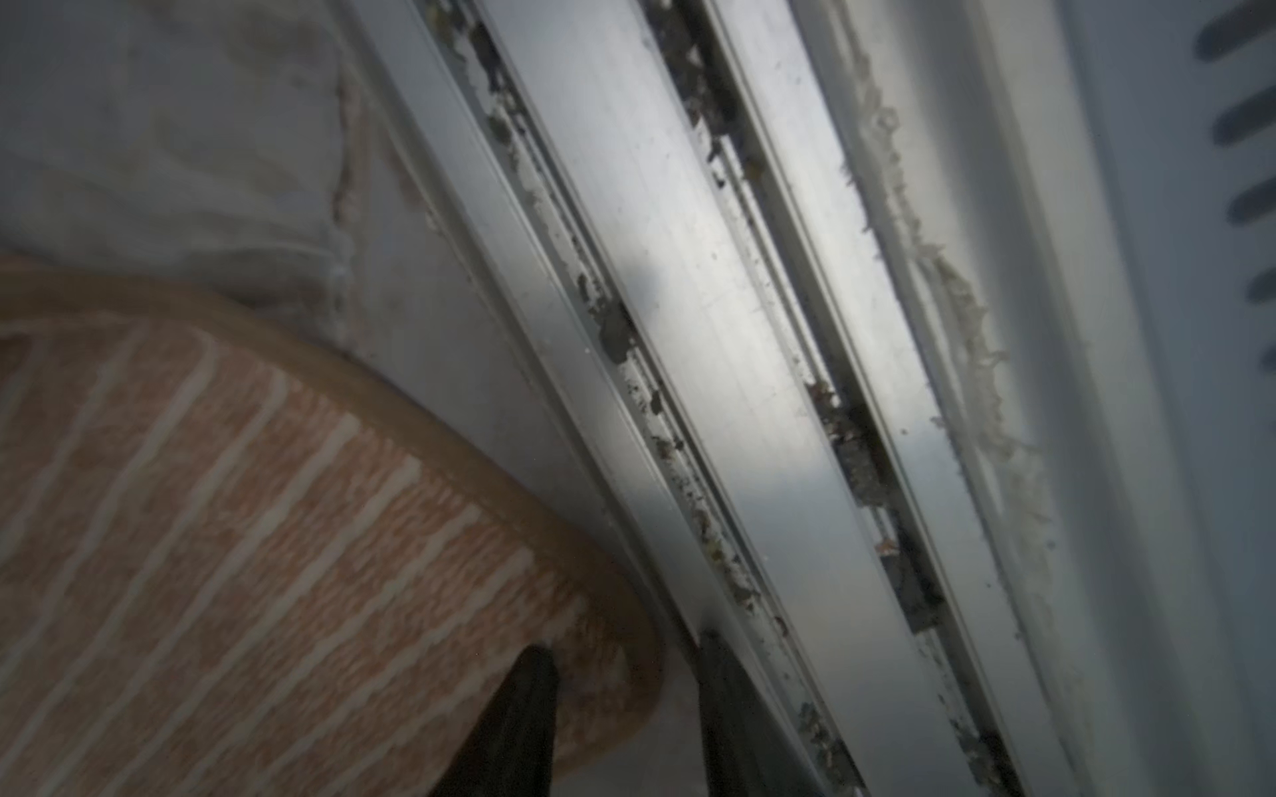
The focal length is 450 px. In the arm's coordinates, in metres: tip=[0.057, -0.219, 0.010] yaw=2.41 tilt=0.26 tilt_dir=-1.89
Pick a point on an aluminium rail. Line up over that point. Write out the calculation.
Aluminium rail: pixel (689, 386)
Spot straight below the gripper: (633, 658)
Offset right in the image ≈ 0.010 m
Offset up in the image ≈ 0.056 m
Image right, in the arm's axes = (cos(yaw), sin(yaw)) = (cos(2.41), sin(2.41)) = (-0.744, 0.668)
Image up, in the arm's axes = (-sin(yaw), cos(yaw)) = (-0.668, -0.744)
Move = offset right × image right + offset up × image up = 0.010 × (-0.744, 0.668) + 0.056 × (-0.668, -0.744) = (-0.045, -0.035) m
New position = tip + move = (0.057, -0.219) + (-0.045, -0.035) = (0.012, -0.254) m
Length of the move = √((-0.045)² + (-0.035)²) = 0.057 m
Already lined up (within 0.02 m)? 0.057 ≥ 0.02, so no
